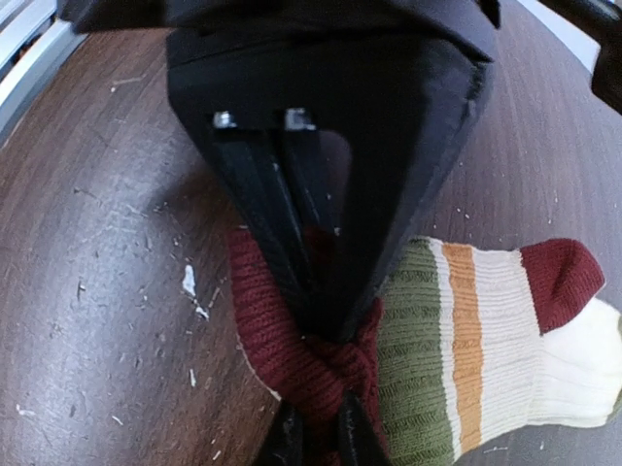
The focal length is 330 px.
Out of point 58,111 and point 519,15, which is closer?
point 58,111

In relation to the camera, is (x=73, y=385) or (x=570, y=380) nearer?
(x=73, y=385)

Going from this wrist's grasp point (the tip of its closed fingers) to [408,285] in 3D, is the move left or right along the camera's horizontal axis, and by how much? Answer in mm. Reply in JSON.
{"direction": "right", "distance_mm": 31}

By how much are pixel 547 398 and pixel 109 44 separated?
267 mm

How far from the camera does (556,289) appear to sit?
0.124 meters

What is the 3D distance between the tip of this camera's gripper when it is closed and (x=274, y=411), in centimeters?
1.5

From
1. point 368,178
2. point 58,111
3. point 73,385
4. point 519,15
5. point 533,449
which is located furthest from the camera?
point 519,15

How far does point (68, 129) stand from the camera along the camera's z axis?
0.311 ft

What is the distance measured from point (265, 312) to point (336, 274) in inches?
1.06

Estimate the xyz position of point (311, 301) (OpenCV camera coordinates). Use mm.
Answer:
(-1, 18, 85)

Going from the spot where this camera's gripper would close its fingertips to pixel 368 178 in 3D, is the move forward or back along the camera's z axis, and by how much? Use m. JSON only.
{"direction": "back", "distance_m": 0.039}

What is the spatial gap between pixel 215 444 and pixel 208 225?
71 millimetres

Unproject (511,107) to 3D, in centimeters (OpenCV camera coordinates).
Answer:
(13.7, -8.6, 19.2)

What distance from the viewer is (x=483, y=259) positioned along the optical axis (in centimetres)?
12.6

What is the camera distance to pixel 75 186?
91mm

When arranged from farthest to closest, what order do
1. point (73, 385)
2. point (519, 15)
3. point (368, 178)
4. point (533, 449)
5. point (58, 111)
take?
point (519, 15), point (533, 449), point (58, 111), point (73, 385), point (368, 178)

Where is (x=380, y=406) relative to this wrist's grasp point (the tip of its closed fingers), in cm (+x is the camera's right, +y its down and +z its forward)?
(1.9, 0.2, 0.3)

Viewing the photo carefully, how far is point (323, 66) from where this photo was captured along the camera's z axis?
1.73 inches

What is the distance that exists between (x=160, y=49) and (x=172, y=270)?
0.095 metres

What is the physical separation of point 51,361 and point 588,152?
1.279ft

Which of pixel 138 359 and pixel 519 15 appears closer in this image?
pixel 138 359

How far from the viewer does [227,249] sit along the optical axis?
0.342ft

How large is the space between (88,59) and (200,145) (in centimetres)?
9.0

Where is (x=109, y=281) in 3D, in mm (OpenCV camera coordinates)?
(-64, 16, 88)

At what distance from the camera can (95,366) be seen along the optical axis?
0.079 meters

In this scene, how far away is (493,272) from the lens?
4.96 inches

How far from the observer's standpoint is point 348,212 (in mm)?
61
